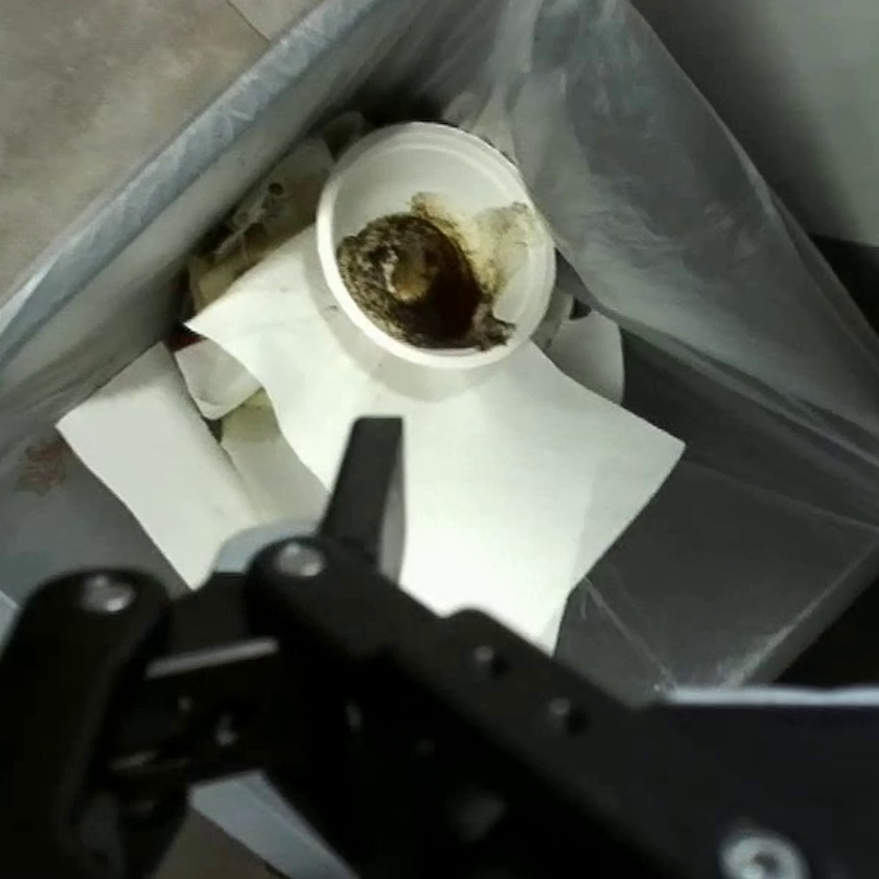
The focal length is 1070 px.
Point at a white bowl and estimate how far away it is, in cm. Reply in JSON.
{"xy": [413, 160], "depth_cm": 66.9}
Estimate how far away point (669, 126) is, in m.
0.49
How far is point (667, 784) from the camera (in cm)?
7.5
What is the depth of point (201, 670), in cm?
11.0
